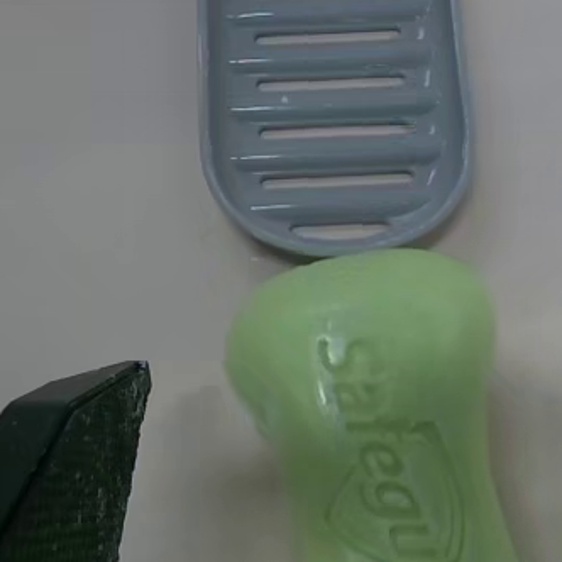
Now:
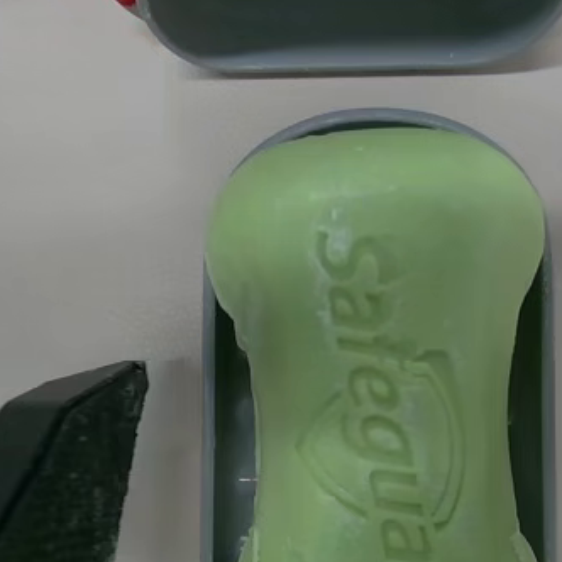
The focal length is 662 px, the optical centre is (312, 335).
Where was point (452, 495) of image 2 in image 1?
moved
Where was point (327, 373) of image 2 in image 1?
moved
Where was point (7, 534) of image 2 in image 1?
on the gripper
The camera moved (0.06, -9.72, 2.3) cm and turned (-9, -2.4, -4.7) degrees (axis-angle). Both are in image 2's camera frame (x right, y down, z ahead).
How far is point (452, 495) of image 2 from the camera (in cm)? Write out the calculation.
In image 1: it moved, so can't triangulate
Estimated depth ≈ 8.6 cm
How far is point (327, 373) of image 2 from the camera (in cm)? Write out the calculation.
In image 1: it moved, so can't triangulate
Estimated depth ≈ 8.9 cm
